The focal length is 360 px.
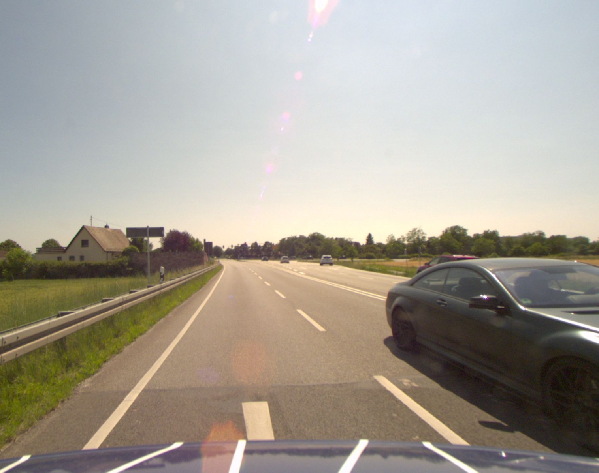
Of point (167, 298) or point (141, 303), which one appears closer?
point (141, 303)

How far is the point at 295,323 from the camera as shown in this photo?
29.1 ft

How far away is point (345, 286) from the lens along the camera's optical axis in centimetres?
1879

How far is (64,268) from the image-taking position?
38.9 m

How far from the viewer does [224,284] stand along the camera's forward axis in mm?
21588

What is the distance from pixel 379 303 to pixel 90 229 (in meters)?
61.4

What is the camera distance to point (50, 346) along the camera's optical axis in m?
4.34

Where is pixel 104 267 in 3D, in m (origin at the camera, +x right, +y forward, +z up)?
(-22.82, 38.80, -3.59)

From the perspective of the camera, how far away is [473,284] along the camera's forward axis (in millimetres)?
5583

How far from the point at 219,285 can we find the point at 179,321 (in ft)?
38.1

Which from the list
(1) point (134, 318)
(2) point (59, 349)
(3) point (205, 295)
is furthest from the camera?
(3) point (205, 295)

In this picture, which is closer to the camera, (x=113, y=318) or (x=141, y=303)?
(x=113, y=318)

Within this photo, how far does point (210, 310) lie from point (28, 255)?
4128 centimetres

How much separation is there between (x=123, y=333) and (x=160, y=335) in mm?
838

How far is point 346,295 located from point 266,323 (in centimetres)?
673

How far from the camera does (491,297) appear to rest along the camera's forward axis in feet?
20.0

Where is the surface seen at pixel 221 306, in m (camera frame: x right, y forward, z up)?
(-2.76, 12.03, -2.40)

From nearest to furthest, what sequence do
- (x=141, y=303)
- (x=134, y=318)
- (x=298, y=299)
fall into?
(x=134, y=318) < (x=141, y=303) < (x=298, y=299)

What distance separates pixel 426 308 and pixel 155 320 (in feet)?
22.2

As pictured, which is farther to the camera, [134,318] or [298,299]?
[298,299]

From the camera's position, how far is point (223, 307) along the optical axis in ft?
38.2

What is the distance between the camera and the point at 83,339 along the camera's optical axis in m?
5.83

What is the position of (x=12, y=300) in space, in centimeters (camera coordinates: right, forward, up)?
(-1647, 1808, -360)
